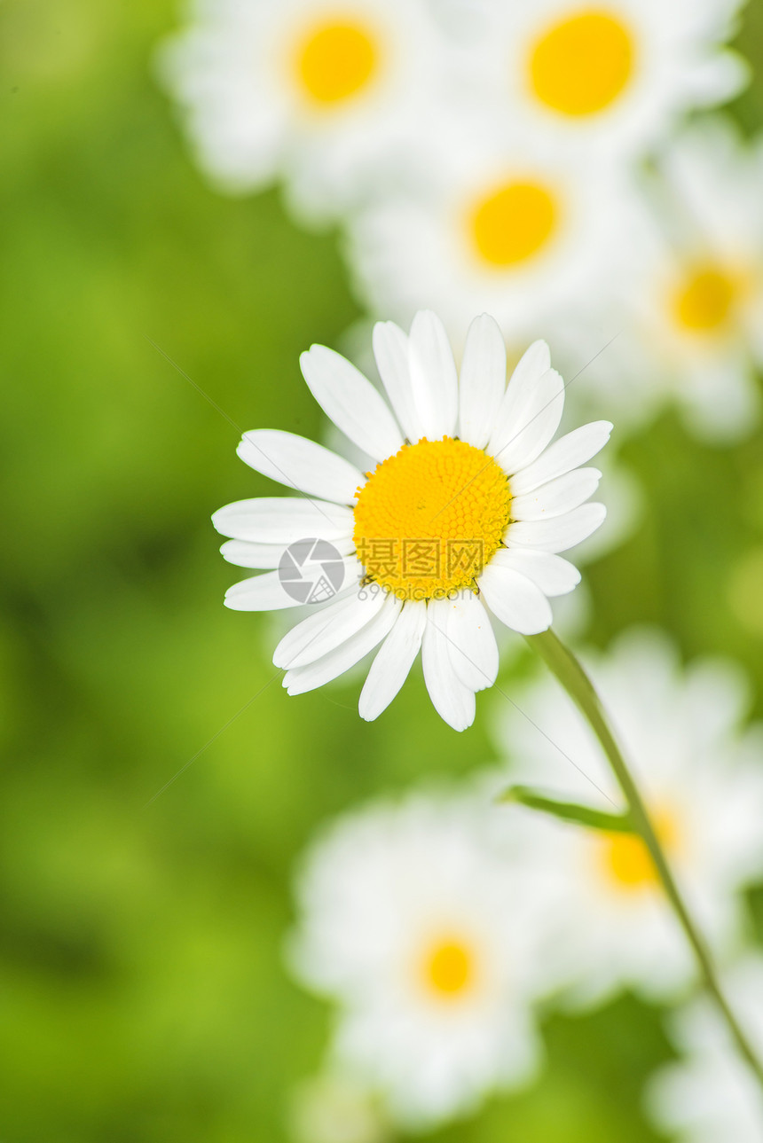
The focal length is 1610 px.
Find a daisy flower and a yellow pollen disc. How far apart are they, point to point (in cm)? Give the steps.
Daisy flower: pixel (422, 513), depth ≈ 14.4 cm
Yellow pollen disc: pixel (431, 518), depth ≈ 14.3 cm
Gap in the image plane ≈ 0.1 cm
Depth gap = 14.4 - 14.3 = 0.1 cm
Straight-line distance = √(gap in the image plane² + depth gap²) = √(0.1² + 0.1²) = 0.1 cm
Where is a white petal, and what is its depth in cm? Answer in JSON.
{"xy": [283, 520], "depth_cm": 14.8}
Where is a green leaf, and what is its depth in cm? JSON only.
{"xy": [568, 810], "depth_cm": 16.1}
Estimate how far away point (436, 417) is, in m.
0.15
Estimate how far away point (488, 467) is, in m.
0.14
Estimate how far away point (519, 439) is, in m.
0.14
